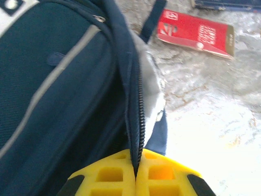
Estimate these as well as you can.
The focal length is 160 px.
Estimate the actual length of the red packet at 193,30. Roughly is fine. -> 163 mm, roughly.
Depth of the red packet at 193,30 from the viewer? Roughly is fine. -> Approximately 314 mm.
